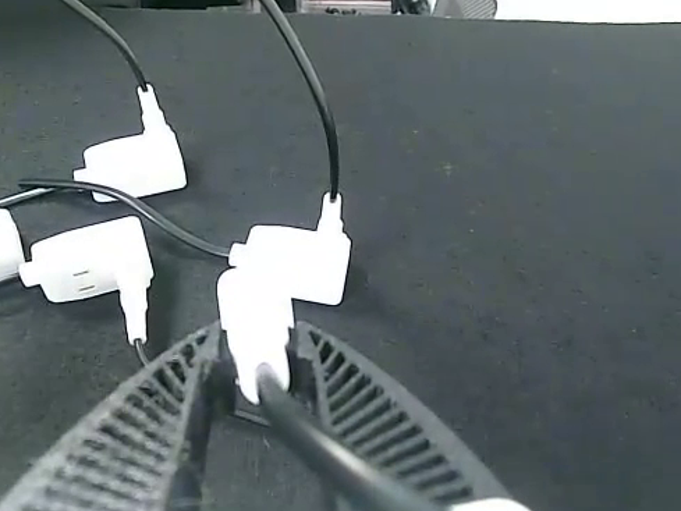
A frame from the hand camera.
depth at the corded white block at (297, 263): 28.6 centimeters
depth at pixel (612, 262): 31.6 centimeters
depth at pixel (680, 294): 30.9 centimeters
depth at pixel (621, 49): 41.0 centimeters
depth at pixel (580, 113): 37.3 centimeters
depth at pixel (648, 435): 26.9 centimeters
